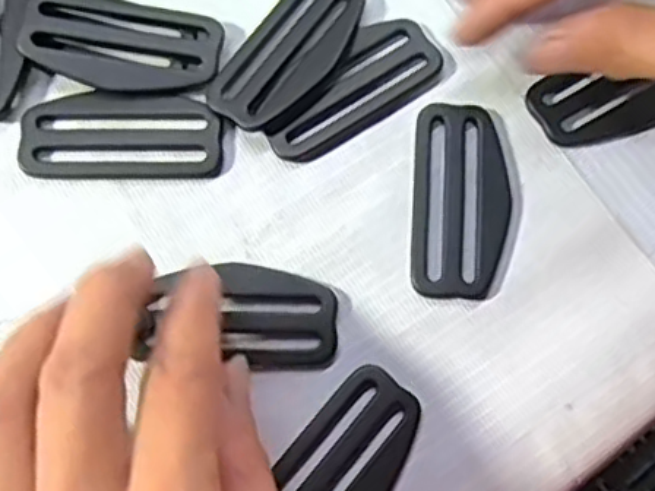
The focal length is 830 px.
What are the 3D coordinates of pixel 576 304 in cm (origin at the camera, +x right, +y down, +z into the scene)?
(7.3, 1.7, 23.9)

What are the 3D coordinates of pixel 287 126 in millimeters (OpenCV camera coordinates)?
(-12, -36, 251)

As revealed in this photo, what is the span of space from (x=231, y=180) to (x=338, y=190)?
3.2 cm

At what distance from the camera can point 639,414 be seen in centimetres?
23.2

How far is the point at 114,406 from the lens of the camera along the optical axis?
18.1cm

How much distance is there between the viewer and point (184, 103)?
0.253m

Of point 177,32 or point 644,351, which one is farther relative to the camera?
point 177,32

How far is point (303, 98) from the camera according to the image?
25.3 cm

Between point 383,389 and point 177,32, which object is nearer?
point 383,389

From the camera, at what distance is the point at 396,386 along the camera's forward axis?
0.762 ft

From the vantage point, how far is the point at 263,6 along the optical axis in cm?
26.5

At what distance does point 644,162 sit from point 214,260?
0.434 ft

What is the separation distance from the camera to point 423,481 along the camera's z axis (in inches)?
8.90

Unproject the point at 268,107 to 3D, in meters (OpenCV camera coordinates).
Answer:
(-0.018, -0.041, 0.251)

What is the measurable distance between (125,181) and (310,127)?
58 mm

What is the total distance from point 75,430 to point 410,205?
11.7 centimetres

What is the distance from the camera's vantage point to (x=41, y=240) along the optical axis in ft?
0.810

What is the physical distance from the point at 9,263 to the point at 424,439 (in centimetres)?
12.9

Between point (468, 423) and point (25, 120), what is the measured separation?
0.518ft

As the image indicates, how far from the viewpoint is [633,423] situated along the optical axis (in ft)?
0.759

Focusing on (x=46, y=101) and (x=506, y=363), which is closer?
(x=506, y=363)
